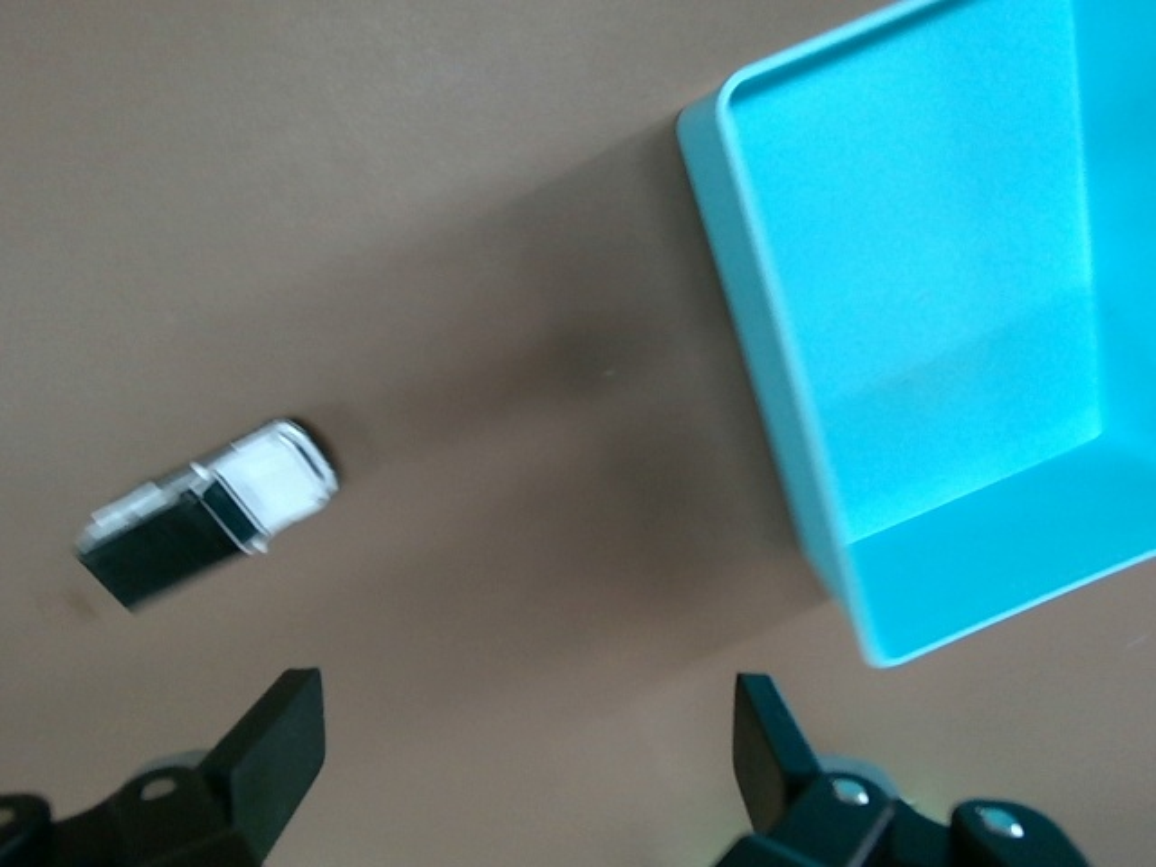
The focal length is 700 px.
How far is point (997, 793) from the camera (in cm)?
60.4
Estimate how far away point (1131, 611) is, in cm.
54.5
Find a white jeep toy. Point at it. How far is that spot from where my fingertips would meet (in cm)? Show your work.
Where the fingertips would meet: at (536, 690), depth ≈ 16.4 cm
White jeep toy: at (210, 513), depth ≈ 36.1 cm
Forward = object depth − fingertip depth = 36.1 − 16.4 = 19.7 cm
Right of the fingertips ≈ -18.3 cm
Down from the fingertips ≈ -1.9 cm
Distance = √(forward² + right² + down²) = √(19.7² + (-18.3)² + (-1.9)²) = 27.0 cm
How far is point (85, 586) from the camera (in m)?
0.413
